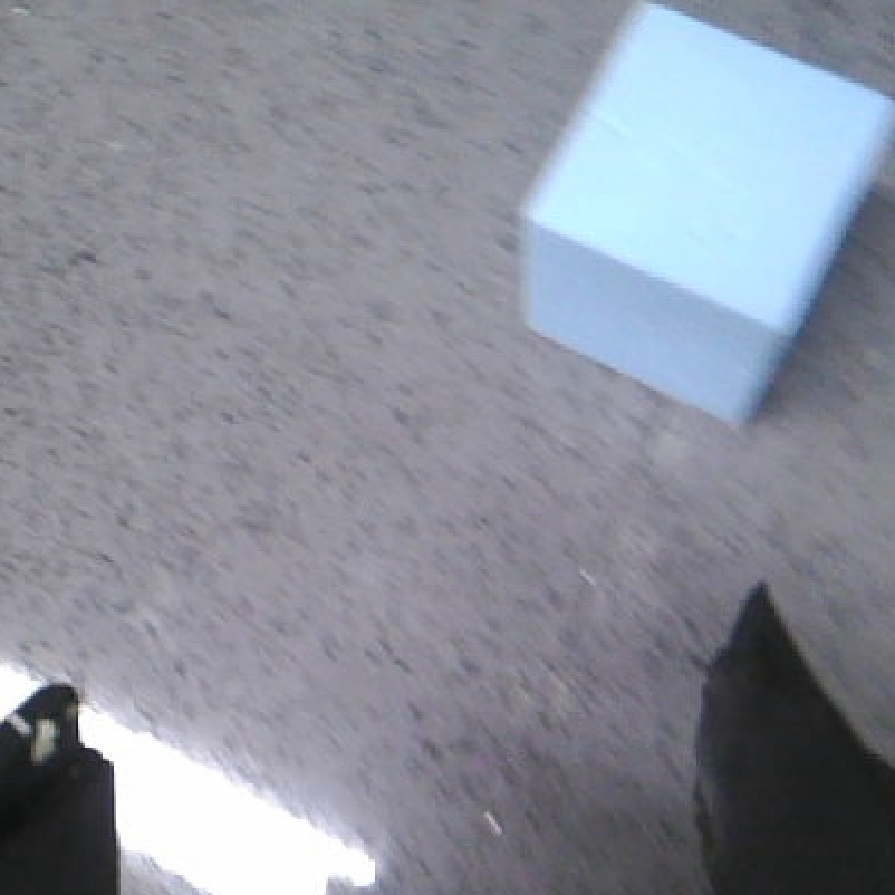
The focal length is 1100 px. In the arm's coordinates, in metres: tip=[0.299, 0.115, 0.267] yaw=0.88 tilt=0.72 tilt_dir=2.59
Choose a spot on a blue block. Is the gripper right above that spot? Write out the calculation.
Blue block: at (697, 195)
Where the gripper would land: (483, 815)
Offset right in the picture ≈ 0.057 m
Offset up in the picture ≈ 0.126 m
Picture right, in the arm's axes = (cos(yaw), sin(yaw)) = (cos(0.88), sin(0.88)) = (0.637, 0.771)
Picture up, in the arm's axes = (-sin(yaw), cos(yaw)) = (-0.771, 0.637)
Move = offset right * picture right + offset up * picture up = 0.057 * (0.637, 0.771) + 0.126 * (-0.771, 0.637) = (-0.061, 0.124) m
New position = tip + move = (0.299, 0.115) + (-0.061, 0.124) = (0.238, 0.239) m
Length of the move = sqrt((-0.061)^2 + 0.124^2) = 0.138 m
Lined up (within 0.02 m)? 0.138 >= 0.02, so no
